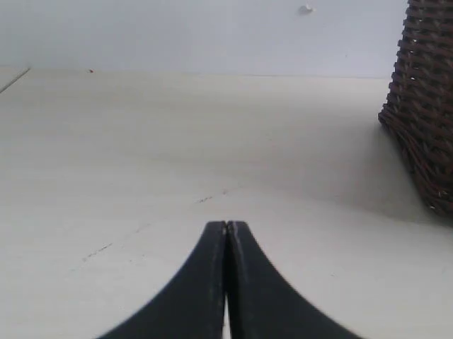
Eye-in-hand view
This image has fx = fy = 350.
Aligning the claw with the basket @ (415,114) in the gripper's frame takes 234 mm to the right and 36 mm down.
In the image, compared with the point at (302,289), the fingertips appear higher.
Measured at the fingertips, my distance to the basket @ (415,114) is 401 mm.
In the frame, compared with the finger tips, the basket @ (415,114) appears higher.
